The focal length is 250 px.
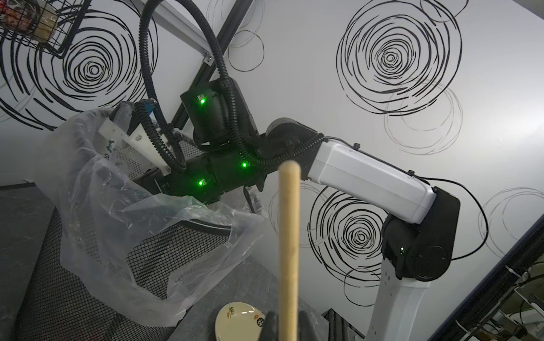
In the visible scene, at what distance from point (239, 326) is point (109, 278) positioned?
14.44 inches

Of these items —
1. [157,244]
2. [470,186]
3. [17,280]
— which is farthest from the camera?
[470,186]

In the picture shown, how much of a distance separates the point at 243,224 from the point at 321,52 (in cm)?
62.8

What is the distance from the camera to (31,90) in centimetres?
47.1

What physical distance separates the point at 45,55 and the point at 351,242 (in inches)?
31.39

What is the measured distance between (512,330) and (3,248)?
1141 mm

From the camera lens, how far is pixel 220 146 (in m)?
0.316

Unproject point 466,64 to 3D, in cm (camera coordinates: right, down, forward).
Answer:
(51.7, -26.4, 64.9)

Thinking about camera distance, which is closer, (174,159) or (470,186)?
(174,159)

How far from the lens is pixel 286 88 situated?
770mm

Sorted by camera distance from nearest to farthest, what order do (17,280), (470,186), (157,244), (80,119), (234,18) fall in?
(157,244)
(80,119)
(17,280)
(470,186)
(234,18)

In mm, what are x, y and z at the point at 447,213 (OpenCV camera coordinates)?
(244, 56, 337)

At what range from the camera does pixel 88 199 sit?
0.216 metres

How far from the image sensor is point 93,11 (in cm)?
47.7

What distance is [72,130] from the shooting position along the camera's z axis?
0.253 m

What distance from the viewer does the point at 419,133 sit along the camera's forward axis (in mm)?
688

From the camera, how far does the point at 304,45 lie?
748 millimetres

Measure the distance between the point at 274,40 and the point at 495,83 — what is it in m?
0.612

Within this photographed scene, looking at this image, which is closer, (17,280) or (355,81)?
(17,280)

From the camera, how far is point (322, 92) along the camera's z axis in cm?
74.5

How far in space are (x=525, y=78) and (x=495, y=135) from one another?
0.146 metres

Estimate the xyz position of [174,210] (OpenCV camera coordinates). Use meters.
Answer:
(-0.081, 0.031, 0.216)

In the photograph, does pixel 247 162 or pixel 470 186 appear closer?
pixel 247 162
